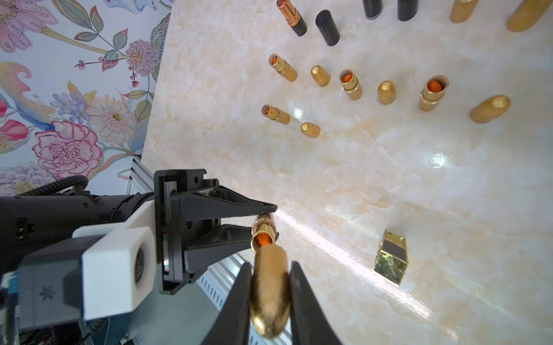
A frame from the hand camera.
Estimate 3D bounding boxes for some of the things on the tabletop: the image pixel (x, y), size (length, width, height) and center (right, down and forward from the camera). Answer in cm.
1. black lipstick cap: [325, 22], [1.9, 1.9, 4.8], [7.2, -18.1, 26.0] cm

